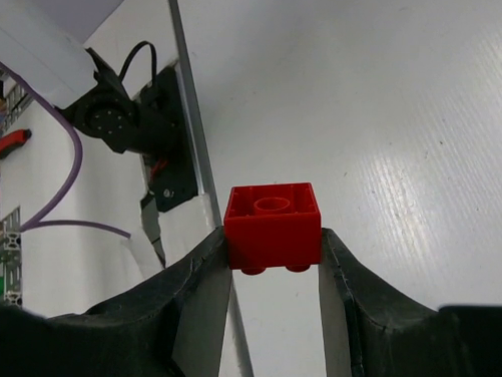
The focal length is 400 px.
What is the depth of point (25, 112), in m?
0.853
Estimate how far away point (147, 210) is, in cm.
54.6
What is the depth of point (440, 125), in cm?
32.9
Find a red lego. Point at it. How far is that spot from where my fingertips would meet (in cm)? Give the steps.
Where the fingertips would meet: at (275, 236), depth ≈ 14.9 cm
Red lego: at (274, 225), depth ≈ 12.8 cm
Forward = object depth − fingertip depth = 12.8 − 14.9 = -2.1 cm
Right of the fingertips ≈ 0.0 cm
Down from the fingertips ≈ -0.6 cm
Total distance = √(forward² + right² + down²) = √((-2.1)² + 0.0² + (-0.6)²) = 2.2 cm
